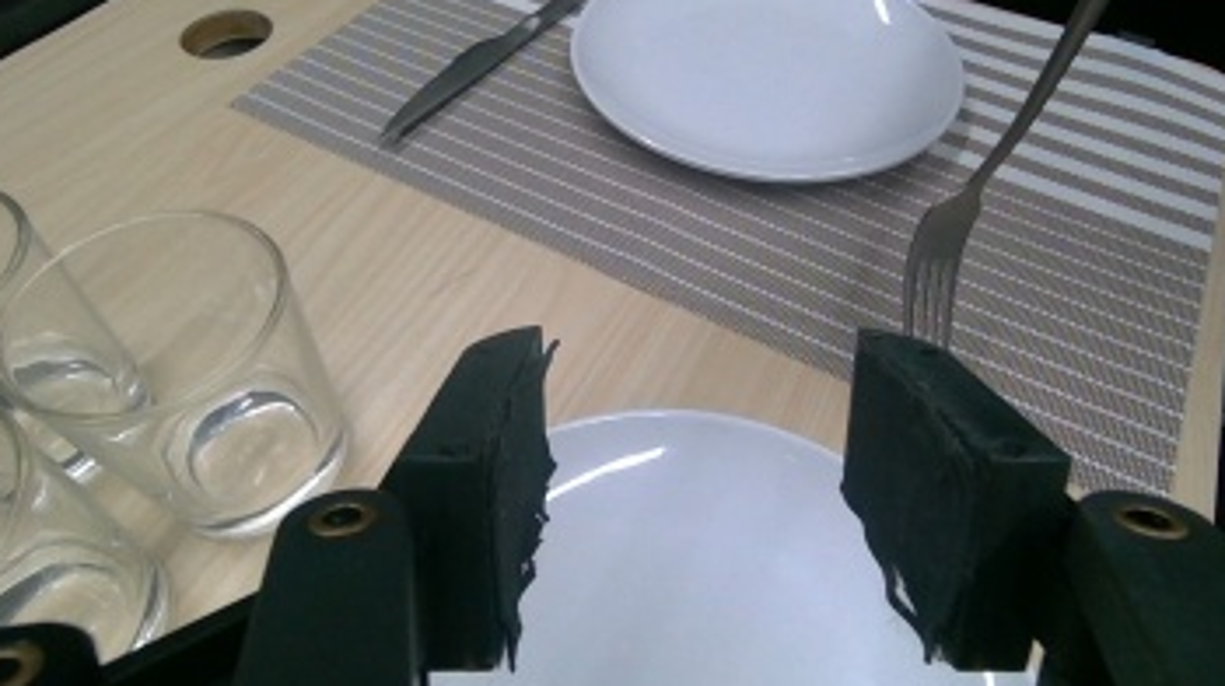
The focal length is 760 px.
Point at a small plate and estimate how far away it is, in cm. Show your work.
Location: (768, 64)
Endpoints: (572, 26), (959, 104)
Size in the image = √((959 - 572)² + (104 - 26)²) = 395 px
True size ≈ 20.2 cm
Distance = focal length × true size / size in the image = 760 × 20.2 / 395 = 38.9 cm
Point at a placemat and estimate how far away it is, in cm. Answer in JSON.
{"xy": [684, 197], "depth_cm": 35.4}
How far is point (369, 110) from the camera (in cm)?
38.6
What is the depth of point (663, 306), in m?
0.32
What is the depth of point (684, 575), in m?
0.24
